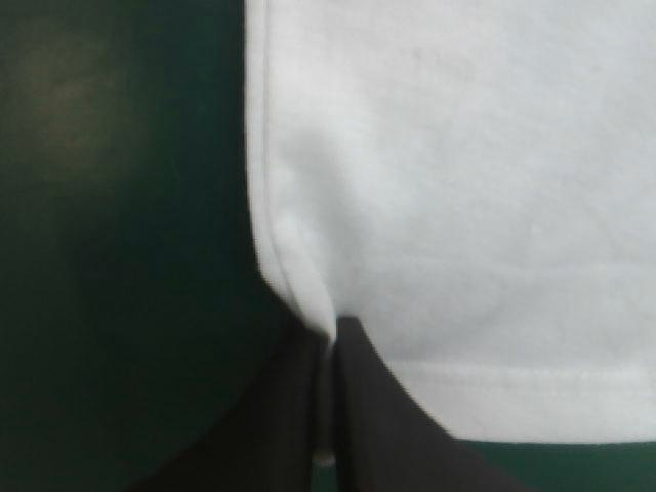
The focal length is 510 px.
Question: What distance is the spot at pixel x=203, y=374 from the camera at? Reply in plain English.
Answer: The distance from the camera to the spot at pixel x=203, y=374 is 12.0 centimeters.

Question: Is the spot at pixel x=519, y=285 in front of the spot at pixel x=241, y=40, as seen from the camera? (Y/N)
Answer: N

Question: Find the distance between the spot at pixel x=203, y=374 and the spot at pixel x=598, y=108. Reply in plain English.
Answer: Going straight from the spot at pixel x=203, y=374 to the spot at pixel x=598, y=108 covers 10.6 centimeters.

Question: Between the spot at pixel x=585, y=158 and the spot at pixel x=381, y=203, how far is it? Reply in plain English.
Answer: The distance separating the spot at pixel x=381, y=203 and the spot at pixel x=585, y=158 is roughly 4.6 centimeters.

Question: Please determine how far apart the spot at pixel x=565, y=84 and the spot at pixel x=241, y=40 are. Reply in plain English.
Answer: The straight-line distance between the spot at pixel x=565, y=84 and the spot at pixel x=241, y=40 is 6.6 centimeters.

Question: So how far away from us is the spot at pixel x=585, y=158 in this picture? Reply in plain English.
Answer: The z-distance from the camera to the spot at pixel x=585, y=158 is 11.2 centimeters.

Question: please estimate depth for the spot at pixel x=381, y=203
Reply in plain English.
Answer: The distance between the lens and the spot at pixel x=381, y=203 is 10.8 centimeters.

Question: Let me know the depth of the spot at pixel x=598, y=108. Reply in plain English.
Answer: The estimated depth of the spot at pixel x=598, y=108 from the camera is 10.8 centimeters.

